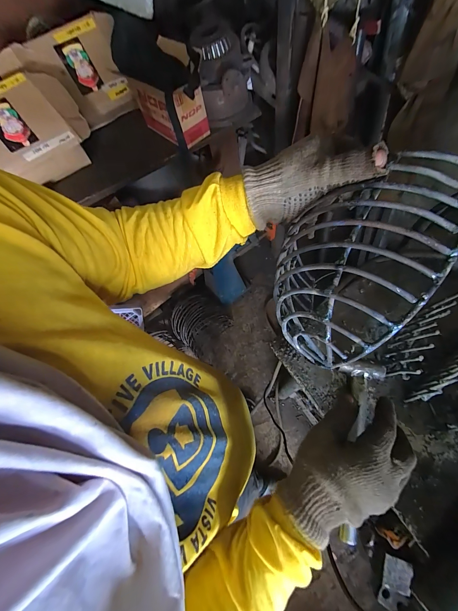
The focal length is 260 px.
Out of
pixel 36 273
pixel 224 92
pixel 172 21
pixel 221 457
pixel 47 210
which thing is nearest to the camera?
pixel 36 273

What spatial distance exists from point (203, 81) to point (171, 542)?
97.6 centimetres

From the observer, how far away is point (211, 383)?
32.1 cm

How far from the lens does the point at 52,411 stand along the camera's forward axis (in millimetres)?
135

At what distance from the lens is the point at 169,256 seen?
328 mm

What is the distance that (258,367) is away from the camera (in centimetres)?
130.2

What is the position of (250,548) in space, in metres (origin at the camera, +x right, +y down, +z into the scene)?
(0.023, 0.245, 0.243)

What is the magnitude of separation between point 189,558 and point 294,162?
0.366 meters

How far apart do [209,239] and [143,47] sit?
76.0 centimetres

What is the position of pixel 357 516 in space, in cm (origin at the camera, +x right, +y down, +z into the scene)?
(12.8, 21.0, 23.2)

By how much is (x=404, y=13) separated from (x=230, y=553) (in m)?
1.195

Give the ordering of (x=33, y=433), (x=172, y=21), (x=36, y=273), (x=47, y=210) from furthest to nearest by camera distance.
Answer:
(x=172, y=21)
(x=47, y=210)
(x=36, y=273)
(x=33, y=433)

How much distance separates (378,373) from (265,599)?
30.2 centimetres

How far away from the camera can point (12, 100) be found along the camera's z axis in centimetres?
76.6

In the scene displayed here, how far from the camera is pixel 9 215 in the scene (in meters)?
0.190

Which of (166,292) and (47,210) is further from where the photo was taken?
(166,292)

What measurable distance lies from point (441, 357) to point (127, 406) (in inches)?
18.54

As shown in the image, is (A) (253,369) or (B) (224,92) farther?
(A) (253,369)

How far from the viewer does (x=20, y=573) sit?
120 mm

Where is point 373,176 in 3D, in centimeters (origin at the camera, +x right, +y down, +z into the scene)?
(12.8, -11.1, 22.2)

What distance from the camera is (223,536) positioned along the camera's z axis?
0.274 metres

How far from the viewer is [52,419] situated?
0.136 meters
